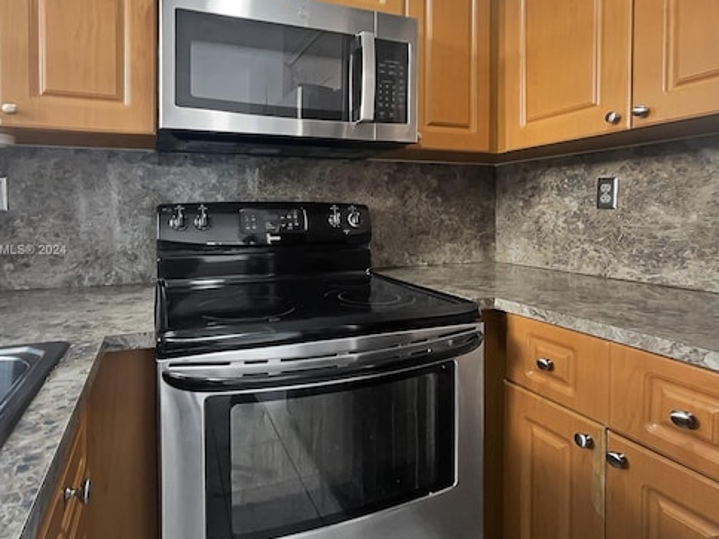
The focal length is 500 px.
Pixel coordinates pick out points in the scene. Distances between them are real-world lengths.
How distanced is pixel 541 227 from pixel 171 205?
4.47ft

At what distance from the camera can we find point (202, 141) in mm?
1430

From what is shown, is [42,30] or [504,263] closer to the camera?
[42,30]

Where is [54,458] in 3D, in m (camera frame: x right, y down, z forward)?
(-0.33, 0.21, 0.55)

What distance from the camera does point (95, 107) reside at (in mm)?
1245

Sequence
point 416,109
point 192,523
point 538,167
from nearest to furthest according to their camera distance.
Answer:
point 192,523 < point 416,109 < point 538,167

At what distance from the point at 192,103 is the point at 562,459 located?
1277 mm

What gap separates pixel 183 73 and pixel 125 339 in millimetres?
672

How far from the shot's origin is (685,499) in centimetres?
96

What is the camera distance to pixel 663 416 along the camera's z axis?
100 cm

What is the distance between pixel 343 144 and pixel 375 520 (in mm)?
1055

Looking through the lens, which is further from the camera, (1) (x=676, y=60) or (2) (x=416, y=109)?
(2) (x=416, y=109)

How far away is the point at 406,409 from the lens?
123 centimetres

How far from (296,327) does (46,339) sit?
1.59 ft

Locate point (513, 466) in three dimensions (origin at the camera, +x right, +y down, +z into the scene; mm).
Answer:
(427, 548, 1412)

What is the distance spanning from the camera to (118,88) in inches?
49.7

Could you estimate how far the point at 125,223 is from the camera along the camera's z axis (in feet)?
5.19

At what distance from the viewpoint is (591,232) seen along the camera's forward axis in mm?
1753

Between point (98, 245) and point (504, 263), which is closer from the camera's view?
point (98, 245)

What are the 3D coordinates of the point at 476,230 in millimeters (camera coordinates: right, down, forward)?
(497, -168, 2124)

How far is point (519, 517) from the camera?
1.40m

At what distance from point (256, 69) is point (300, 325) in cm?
71

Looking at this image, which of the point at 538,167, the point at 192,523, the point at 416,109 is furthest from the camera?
the point at 538,167
